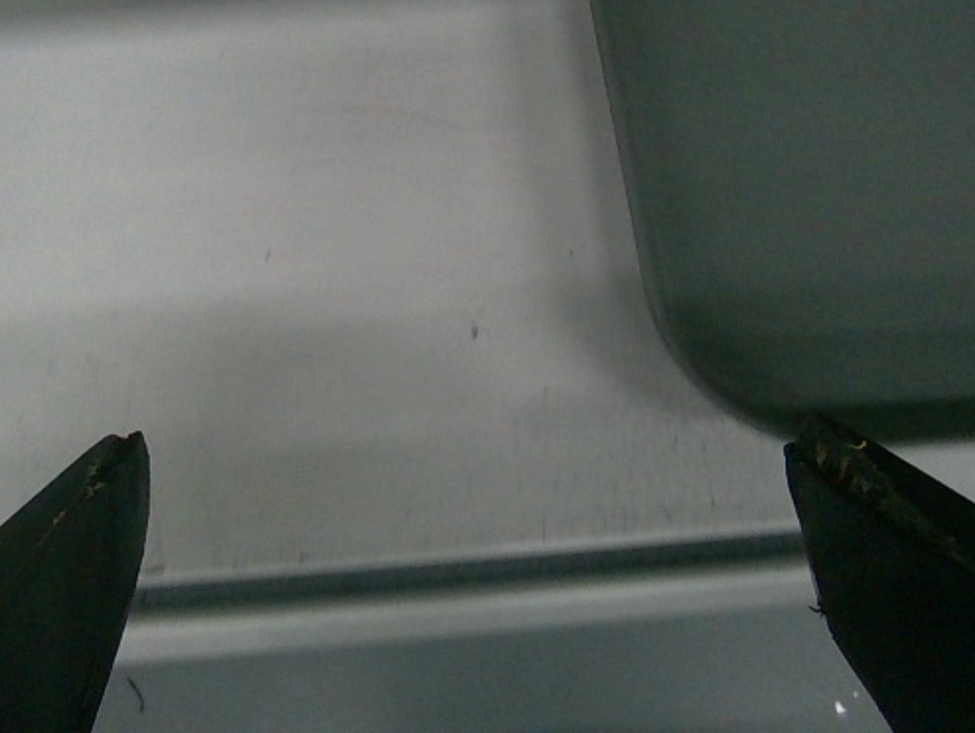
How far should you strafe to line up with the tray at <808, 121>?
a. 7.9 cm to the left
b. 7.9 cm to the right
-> b
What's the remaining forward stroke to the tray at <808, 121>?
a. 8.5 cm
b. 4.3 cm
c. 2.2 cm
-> a
